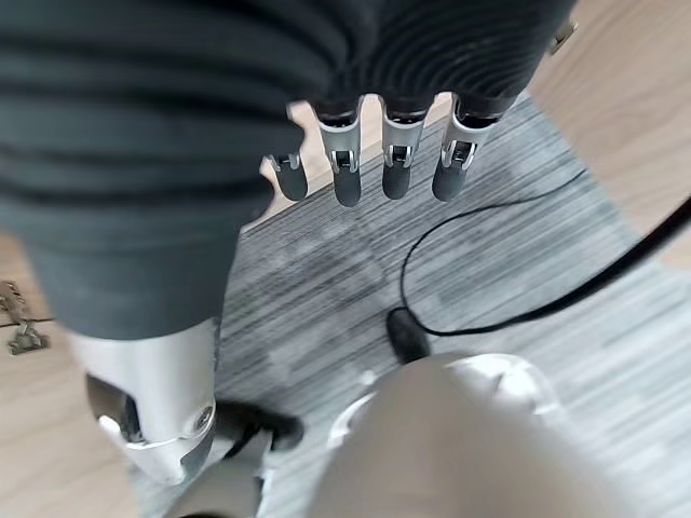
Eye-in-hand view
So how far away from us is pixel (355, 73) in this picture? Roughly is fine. approx. 0.08m
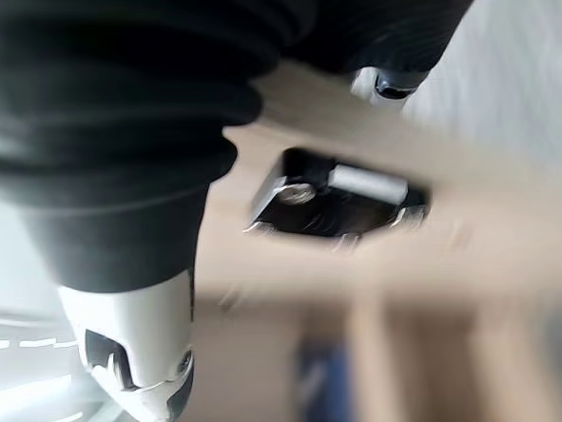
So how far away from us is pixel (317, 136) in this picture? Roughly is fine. approx. 0.10m
